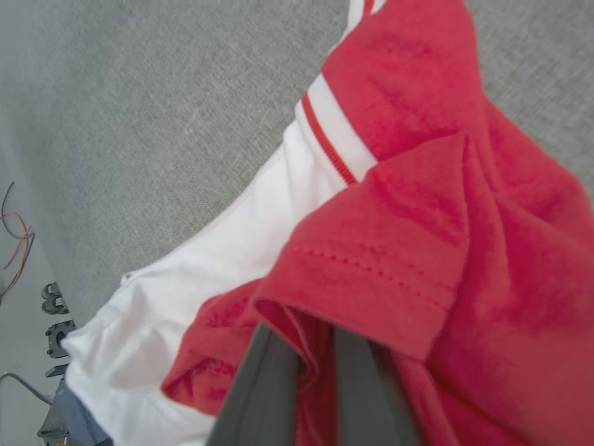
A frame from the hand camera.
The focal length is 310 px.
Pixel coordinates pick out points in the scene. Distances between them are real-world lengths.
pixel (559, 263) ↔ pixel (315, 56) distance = 0.099 meters
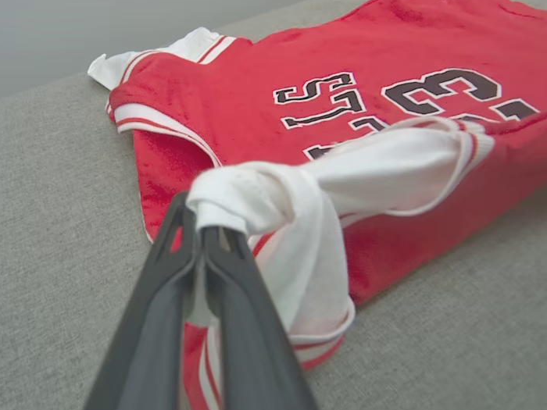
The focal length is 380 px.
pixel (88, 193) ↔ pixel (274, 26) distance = 0.285 meters
